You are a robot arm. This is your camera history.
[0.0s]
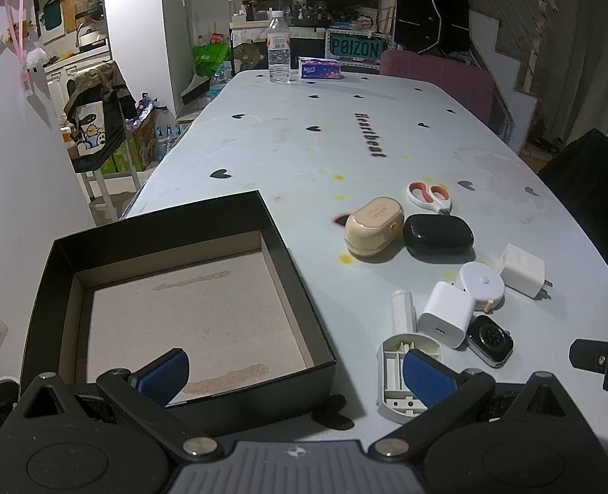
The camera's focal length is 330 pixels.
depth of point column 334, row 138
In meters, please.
0.541
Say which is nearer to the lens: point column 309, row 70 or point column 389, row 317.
point column 389, row 317
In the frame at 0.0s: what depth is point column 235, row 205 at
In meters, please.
0.280
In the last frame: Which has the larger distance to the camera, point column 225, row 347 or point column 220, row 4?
point column 220, row 4
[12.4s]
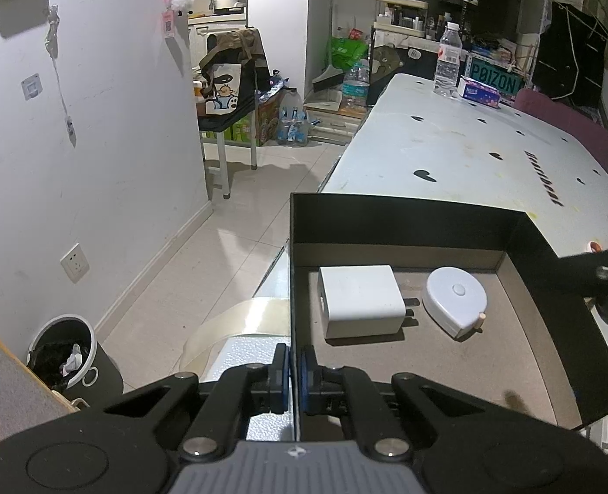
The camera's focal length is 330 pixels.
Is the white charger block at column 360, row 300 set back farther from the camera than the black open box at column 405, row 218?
no
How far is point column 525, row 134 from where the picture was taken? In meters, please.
0.653
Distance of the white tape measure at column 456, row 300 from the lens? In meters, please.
0.215
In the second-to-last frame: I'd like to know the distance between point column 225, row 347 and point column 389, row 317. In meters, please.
0.137
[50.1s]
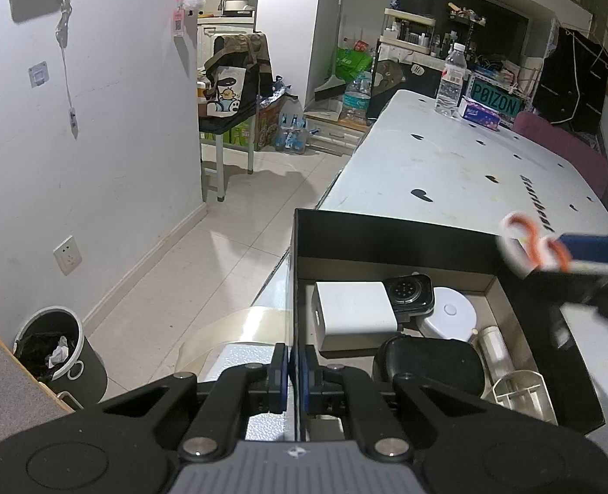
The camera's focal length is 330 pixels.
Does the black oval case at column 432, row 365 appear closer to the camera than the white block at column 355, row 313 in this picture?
yes
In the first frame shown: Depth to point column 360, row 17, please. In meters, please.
1.746
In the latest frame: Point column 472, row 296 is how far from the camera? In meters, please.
0.272
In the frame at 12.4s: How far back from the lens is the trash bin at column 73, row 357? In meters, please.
0.694
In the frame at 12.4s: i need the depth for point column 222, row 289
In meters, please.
1.186
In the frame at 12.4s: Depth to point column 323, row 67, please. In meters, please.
2.084
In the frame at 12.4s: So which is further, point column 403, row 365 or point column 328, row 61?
point column 328, row 61
